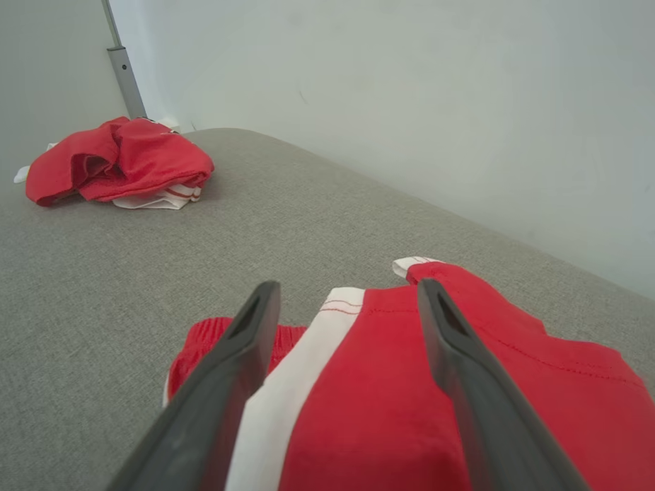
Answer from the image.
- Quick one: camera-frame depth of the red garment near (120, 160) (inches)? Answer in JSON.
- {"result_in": 11.8}
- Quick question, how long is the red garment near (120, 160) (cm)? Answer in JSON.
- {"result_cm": 15.6}
